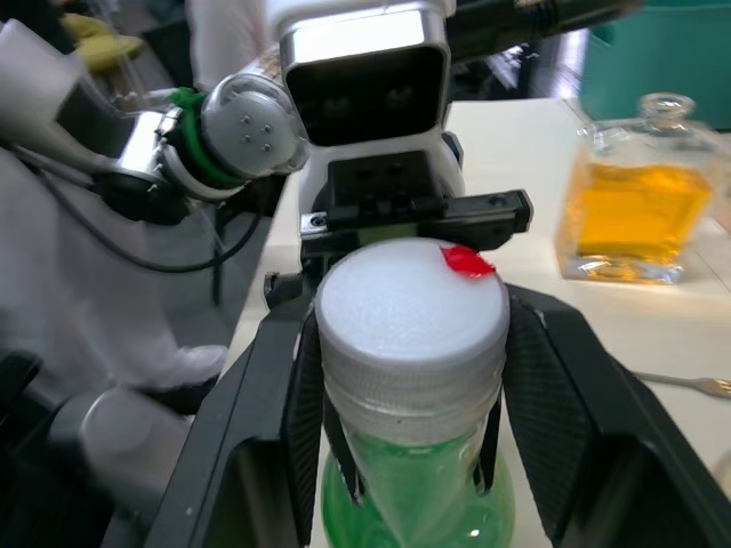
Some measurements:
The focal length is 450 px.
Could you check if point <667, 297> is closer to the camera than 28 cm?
no
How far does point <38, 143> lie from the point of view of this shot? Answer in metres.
0.266 m
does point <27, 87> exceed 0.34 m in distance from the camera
no
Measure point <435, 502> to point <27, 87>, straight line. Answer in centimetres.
29.7 cm
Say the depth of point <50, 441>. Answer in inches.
13.1 in
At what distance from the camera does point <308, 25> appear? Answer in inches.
4.0 in
